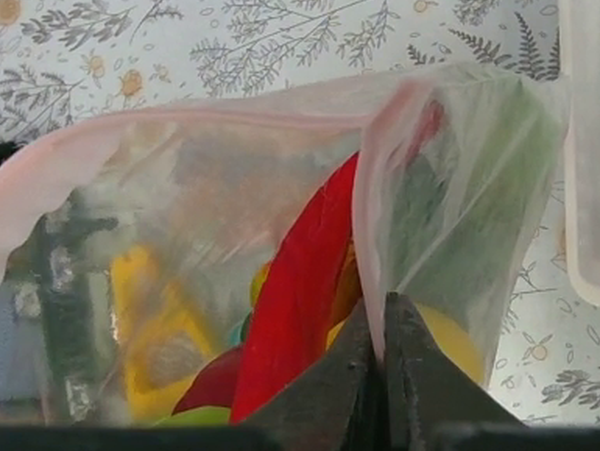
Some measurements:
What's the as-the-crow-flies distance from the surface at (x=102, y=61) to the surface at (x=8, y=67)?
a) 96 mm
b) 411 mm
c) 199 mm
a
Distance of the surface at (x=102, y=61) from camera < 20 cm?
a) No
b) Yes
a
